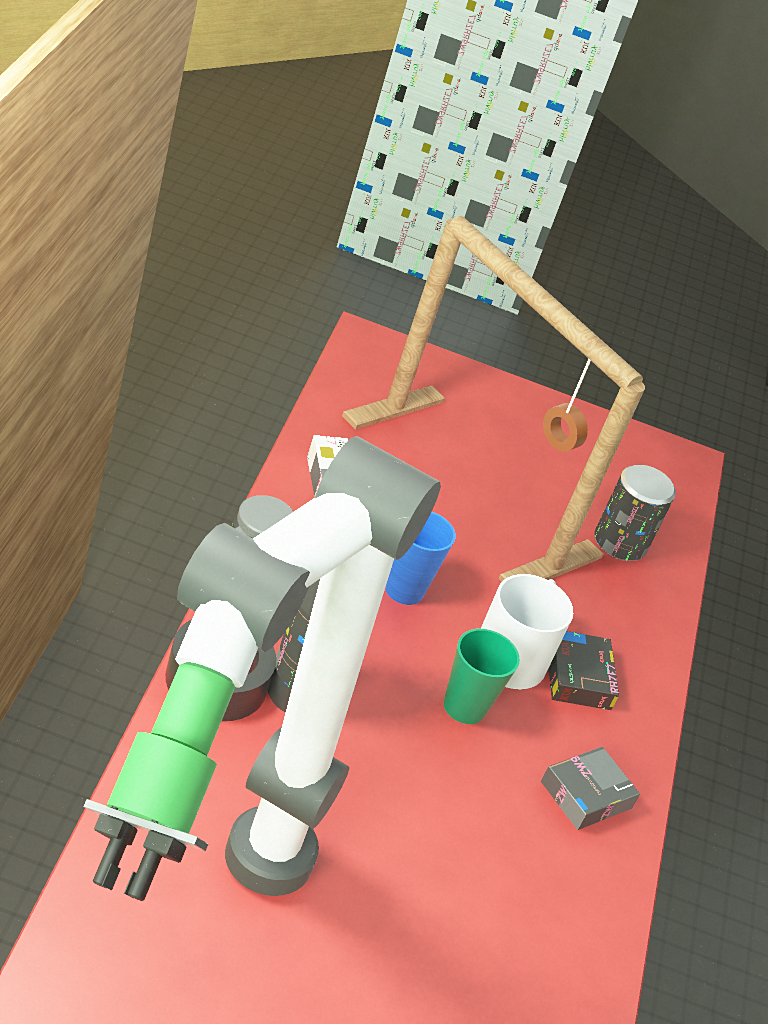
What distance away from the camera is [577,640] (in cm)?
201.2

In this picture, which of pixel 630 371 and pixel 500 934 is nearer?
pixel 500 934

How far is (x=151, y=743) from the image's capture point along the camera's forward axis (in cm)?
118.9

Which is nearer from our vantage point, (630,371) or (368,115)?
(630,371)

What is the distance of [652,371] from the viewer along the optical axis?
3.930m

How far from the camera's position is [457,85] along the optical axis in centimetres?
364.3

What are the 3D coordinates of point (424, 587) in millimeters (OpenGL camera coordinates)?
(48, -90, -2006)

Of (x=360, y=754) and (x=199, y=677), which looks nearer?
(x=199, y=677)

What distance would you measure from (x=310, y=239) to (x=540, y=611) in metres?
2.144

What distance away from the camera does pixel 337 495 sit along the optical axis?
50.06 inches

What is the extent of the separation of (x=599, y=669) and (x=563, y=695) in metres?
0.058

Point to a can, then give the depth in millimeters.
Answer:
[634,512], 2132 millimeters

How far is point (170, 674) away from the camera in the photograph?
1.817m

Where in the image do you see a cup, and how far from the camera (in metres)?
(421, 561), 1.964 metres

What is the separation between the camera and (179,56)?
223.3cm

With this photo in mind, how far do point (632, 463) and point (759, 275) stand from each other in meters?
2.210

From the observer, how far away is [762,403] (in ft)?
12.963

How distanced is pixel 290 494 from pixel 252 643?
893 millimetres

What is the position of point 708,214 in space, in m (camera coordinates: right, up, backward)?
(0.883, 0.810, -4.568)
